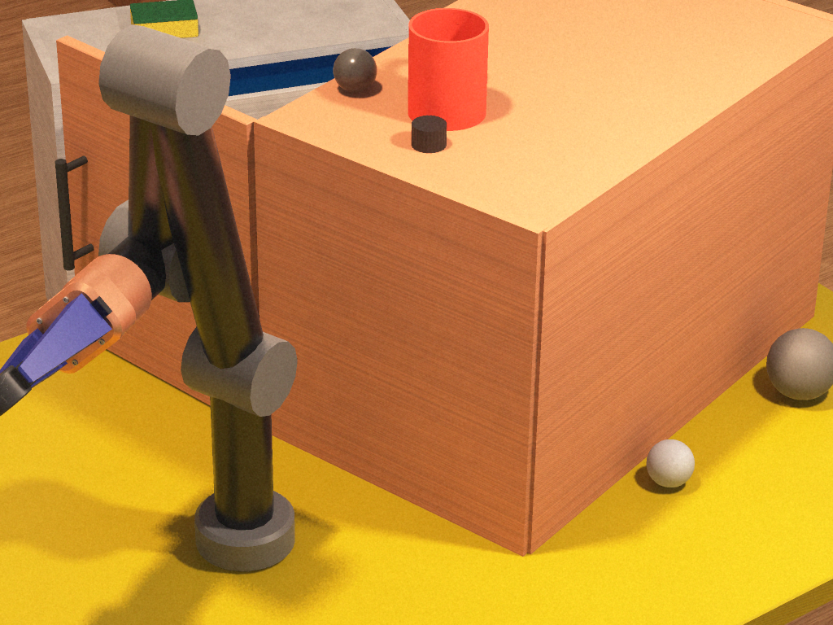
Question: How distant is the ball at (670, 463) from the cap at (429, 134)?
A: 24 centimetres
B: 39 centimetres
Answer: B

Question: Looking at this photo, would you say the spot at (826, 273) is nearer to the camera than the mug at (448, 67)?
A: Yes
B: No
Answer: B

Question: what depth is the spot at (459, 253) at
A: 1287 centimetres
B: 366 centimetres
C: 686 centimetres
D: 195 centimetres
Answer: D

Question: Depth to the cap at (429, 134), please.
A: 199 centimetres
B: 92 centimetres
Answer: A

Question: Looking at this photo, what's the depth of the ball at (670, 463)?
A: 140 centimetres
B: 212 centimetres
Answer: B

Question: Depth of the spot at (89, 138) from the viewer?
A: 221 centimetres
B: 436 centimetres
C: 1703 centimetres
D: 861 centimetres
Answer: A

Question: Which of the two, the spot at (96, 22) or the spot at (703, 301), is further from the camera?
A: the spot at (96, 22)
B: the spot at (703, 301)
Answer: A

